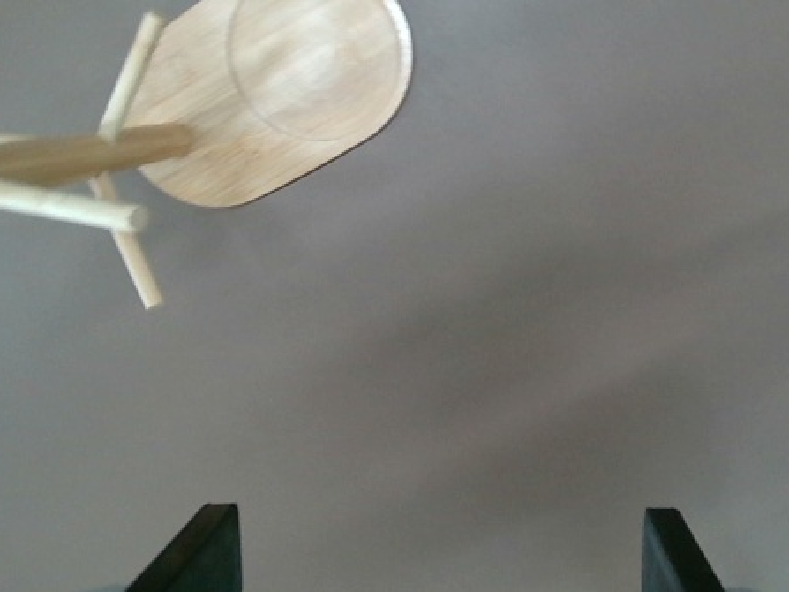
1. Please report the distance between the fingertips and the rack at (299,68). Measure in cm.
37.9 cm.
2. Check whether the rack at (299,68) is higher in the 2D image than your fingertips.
Yes.
